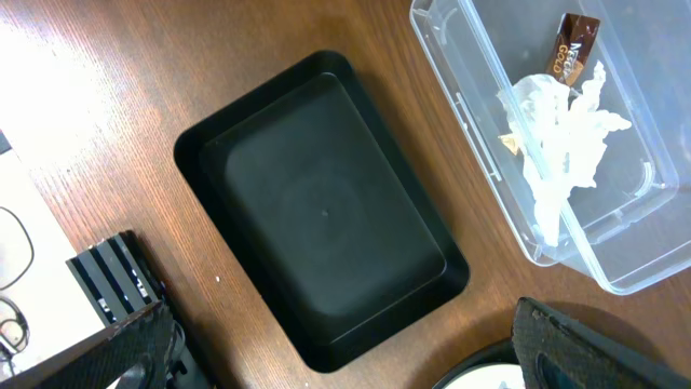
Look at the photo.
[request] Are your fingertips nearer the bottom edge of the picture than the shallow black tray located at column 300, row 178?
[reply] Yes.
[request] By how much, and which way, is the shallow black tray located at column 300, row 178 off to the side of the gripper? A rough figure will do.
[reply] My estimate is 5 cm to the left.
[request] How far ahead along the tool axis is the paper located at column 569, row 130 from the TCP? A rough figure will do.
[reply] About 26 cm, forward only.
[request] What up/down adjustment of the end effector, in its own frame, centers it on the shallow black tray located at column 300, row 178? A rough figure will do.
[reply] It's 7 cm down in the gripper's frame.
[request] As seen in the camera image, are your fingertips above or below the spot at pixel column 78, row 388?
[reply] The fingertips appear above the spot at pixel column 78, row 388 in the camera image.
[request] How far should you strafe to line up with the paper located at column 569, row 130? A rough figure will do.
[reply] Close to 22 cm to the right.
